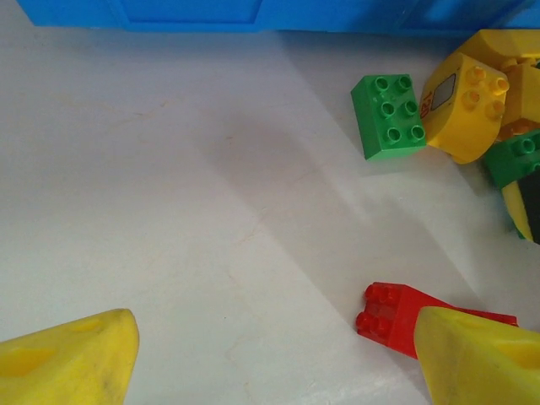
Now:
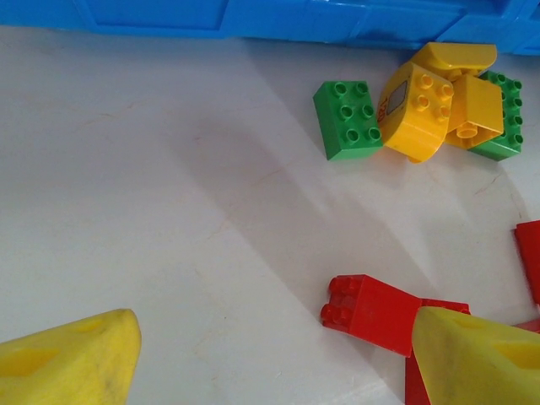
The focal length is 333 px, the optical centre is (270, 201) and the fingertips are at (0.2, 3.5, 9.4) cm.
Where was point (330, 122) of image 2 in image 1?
[370, 119]
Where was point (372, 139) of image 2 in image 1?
[415, 138]
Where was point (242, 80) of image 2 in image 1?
[277, 76]
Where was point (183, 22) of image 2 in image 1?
[217, 16]
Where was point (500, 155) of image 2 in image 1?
out of view
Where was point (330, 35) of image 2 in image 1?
[371, 24]
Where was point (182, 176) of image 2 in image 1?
[214, 178]
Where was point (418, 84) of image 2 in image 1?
[469, 78]
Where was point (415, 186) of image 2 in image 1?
[460, 187]
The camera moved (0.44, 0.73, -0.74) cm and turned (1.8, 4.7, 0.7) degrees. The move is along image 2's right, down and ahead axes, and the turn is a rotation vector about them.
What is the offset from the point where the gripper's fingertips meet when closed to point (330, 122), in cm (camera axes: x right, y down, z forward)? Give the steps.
Same point in image 1: (370, 119)
Lens distortion: small
With the camera's turn undone = (370, 119) rotated by (-1.8, -4.7, -0.7) degrees = (339, 131)
Parallax in x = 339 − 330 = 9 px, too small to triangulate
Estimated depth ≈ 21.0 cm
Right of the camera = (x − centre x) × depth ÷ focal length = (330 − 270) × 21.0 ÷ 333 = 3.8 cm
Down from the camera = (y − centre y) × depth ÷ focal length = (122 − 201) × 21.0 ÷ 333 = -5.0 cm
Offset = (right, down, depth) − fingertips = (3.8, -5.0, 21.0) − (0.2, 3.5, 9.4) = (3.6, -8.5, 11.6) cm
Between the fingers? no
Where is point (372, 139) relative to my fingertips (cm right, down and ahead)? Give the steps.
Same point in image 1: (415, 138)
Lens distortion: small, but the shift is too small to rely on once the turn is undone
Estimated depth ≈ 20.6 cm
Right of the camera = (x − centre x) × depth ÷ focal length = (372 − 270) × 20.6 ÷ 333 = 6.3 cm
Down from the camera = (y − centre y) × depth ÷ focal length = (139 − 201) × 20.6 ÷ 333 = -3.8 cm
Offset = (right, down, depth) − fingertips = (6.3, -3.8, 20.6) − (0.2, 3.5, 9.4) = (6.1, -7.3, 11.2) cm
Between the fingers? no
